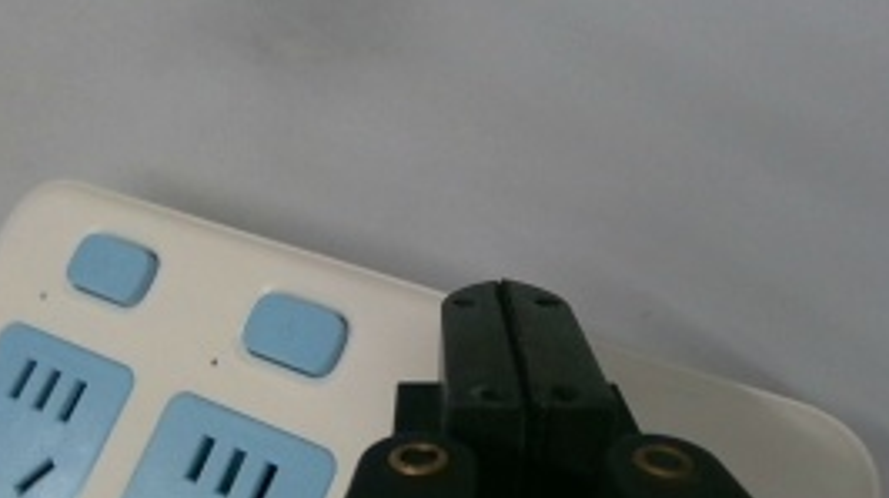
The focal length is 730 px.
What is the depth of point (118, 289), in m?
0.137
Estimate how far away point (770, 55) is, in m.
0.155
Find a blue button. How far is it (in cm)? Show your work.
Position in the image: (295, 332)
Edges: (283, 367), (307, 301)
Size in the image = sqrt((307 - 283)^2 + (367 - 301)^2) = 70 px
Actual size ≈ 1.2 cm
Distance from the camera = focal length * actual size / size in the image = 730 * 1.2 / 70 = 12.5 cm
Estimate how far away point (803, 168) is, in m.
0.144
